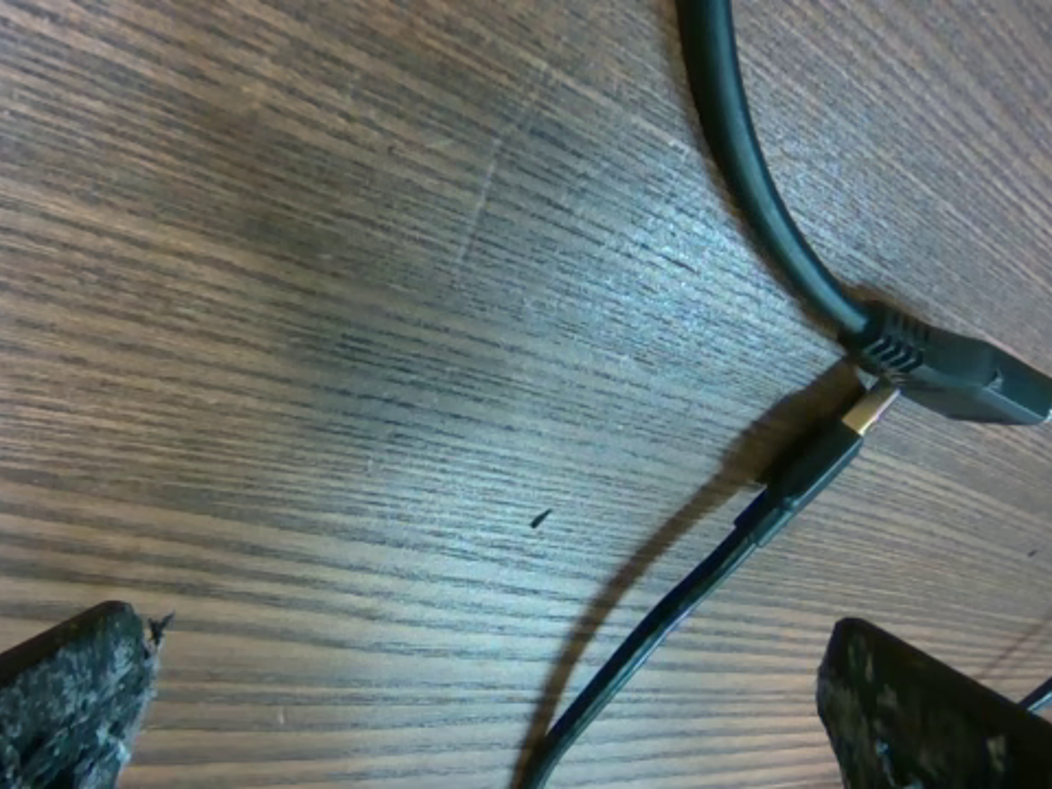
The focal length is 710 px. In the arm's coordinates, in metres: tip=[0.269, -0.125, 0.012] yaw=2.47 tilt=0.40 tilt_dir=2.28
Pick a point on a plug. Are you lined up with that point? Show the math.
Plug: pixel (956, 373)
Spot straight below the gripper: (422, 521)
Error right in the image ≈ 0.098 m
Error up in the image ≈ 0.017 m
Image right, in the arm's axes = (cos(yaw), sin(yaw)) = (cos(2.47), sin(2.47)) = (-0.783, 0.622)
Image up, in the arm's axes = (-sin(yaw), cos(yaw)) = (-0.622, -0.783)
Move = error right * image right + error up * image up = 0.098 * (-0.783, 0.622) + 0.017 * (-0.622, -0.783) = (-0.087, 0.048) m
Goal = tip + move = (0.269, -0.125) + (-0.087, 0.048) = (0.182, -0.077) m
Length of the move = sqrt((-0.087)^2 + 0.048^2) = 0.099 m
Lined up (within 0.02 m)? 0.099 >= 0.02, so no
